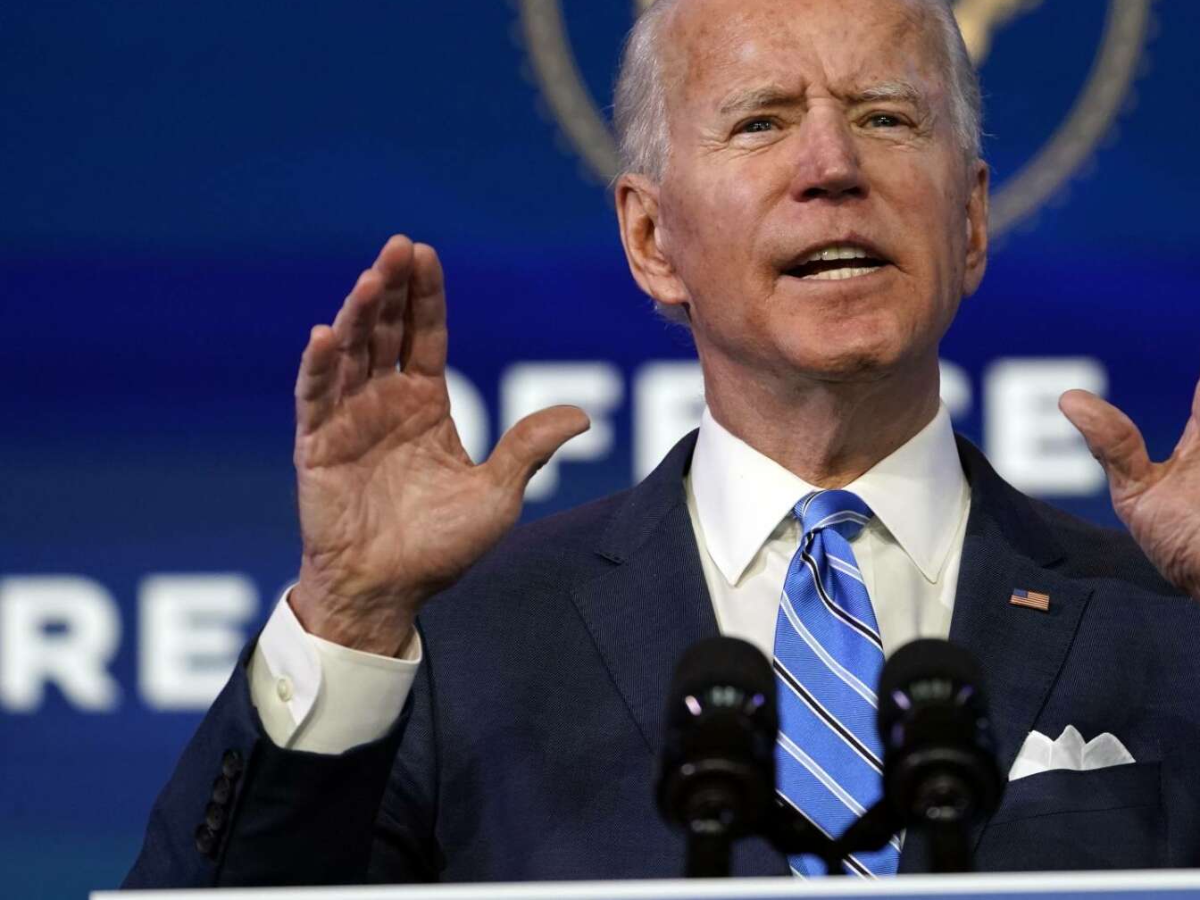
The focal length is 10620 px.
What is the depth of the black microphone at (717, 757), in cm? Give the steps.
Opposite edges: (723, 636), (710, 877)
True size across the view ≈ 10.6 cm
Size in the image = √((723 - 710)² + (877 - 636)²) = 241 px
Depth = focal length × true size / size in the image = 10620 × 10.6 / 241 = 467.1 cm
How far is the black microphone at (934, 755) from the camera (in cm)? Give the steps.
Opposite edges: (937, 638), (944, 872)
True size across the view ≈ 10.3 cm
Size in the image = √((944 - 937)² + (872 - 638)²) = 234 px
Depth = focal length × true size / size in the image = 10620 × 10.3 / 234 = 467.5 cm
